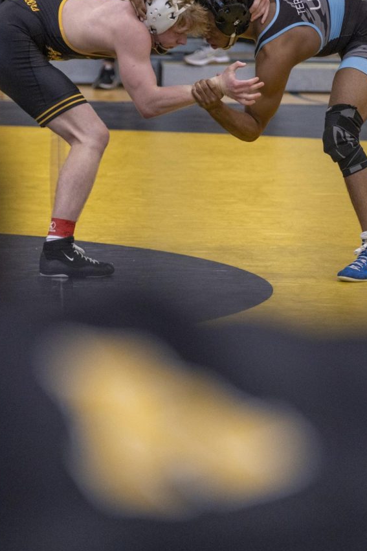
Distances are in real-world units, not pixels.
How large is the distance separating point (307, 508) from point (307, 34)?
9.91 feet

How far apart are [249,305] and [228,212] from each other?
2.36m

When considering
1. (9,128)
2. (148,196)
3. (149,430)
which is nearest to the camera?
(149,430)

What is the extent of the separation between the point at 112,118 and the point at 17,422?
8.22 meters

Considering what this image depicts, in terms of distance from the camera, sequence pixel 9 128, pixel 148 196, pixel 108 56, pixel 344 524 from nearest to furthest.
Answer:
pixel 344 524
pixel 108 56
pixel 148 196
pixel 9 128

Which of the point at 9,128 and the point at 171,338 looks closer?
the point at 171,338

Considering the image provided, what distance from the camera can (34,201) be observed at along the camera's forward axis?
8.92 m

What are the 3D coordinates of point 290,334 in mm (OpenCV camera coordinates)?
(310, 169, 5939)

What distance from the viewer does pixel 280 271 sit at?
7.21 metres

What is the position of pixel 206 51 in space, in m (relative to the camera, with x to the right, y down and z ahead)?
(0.18, -1.69, 15.57)

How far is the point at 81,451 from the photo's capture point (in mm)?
4348

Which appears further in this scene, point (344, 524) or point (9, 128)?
point (9, 128)

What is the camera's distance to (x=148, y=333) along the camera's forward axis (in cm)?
587

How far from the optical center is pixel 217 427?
15.1ft

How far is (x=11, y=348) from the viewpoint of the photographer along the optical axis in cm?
555

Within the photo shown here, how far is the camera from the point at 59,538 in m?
3.65

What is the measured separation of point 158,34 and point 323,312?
997 millimetres

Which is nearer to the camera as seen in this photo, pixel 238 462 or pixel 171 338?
pixel 238 462

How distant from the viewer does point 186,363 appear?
544cm

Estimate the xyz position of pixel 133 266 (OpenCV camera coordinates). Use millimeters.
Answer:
(-175, -31, 7194)

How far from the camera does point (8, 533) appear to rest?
366 centimetres

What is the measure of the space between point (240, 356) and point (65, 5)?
1667mm

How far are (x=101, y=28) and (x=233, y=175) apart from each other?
11.9 ft
